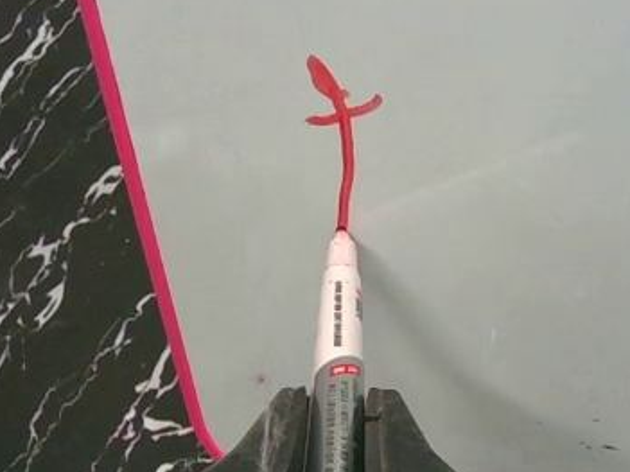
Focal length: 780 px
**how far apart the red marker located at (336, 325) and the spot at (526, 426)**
8.1 cm

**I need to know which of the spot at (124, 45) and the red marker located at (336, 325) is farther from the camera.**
The spot at (124, 45)

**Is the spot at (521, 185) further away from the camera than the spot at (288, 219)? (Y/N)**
N

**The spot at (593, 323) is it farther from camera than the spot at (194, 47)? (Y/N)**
N

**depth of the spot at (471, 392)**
22.2 cm

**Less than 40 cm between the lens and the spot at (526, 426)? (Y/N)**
Y

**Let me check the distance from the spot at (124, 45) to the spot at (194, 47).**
2.5 cm

